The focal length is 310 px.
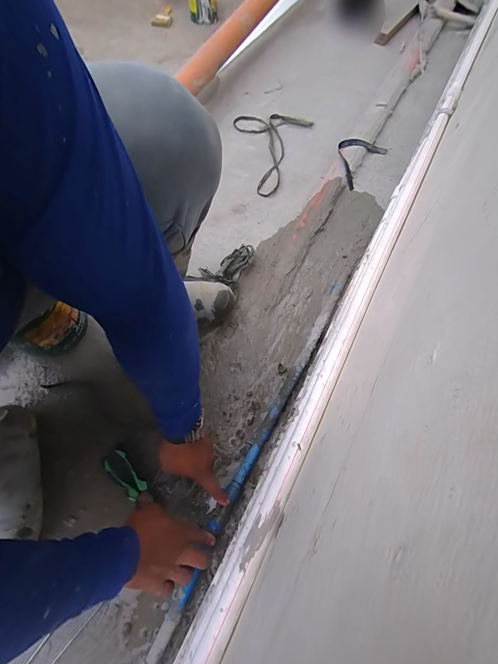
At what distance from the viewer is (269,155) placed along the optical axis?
3.151 feet

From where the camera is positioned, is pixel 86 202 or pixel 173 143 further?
pixel 173 143

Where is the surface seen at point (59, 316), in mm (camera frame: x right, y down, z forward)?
(-385, -31, 636)

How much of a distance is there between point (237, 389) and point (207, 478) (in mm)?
201

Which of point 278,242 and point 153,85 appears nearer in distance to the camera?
point 153,85

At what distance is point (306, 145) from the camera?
990mm

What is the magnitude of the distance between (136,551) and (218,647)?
15.3 cm

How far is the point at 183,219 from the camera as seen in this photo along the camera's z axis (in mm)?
388

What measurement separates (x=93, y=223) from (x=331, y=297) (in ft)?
2.021

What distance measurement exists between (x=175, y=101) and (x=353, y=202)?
73.0 cm

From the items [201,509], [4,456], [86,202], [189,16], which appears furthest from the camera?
[189,16]

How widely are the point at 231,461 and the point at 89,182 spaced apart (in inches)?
22.18

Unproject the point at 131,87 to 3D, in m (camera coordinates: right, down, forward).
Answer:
(-0.113, -0.235, 0.301)

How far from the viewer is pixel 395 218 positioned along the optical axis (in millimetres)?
568

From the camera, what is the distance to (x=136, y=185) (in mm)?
248

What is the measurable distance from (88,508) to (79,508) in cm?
1.5

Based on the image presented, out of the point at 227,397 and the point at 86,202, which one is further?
the point at 227,397

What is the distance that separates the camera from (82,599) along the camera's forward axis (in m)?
0.346

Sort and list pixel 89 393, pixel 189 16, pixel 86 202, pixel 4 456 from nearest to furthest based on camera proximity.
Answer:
pixel 86 202
pixel 4 456
pixel 89 393
pixel 189 16

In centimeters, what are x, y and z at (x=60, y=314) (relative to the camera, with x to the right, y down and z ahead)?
(-38.2, -3.5, 63.7)

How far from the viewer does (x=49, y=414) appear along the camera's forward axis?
663mm

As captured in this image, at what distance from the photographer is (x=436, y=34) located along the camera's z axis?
124.7 cm

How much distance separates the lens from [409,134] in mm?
1029
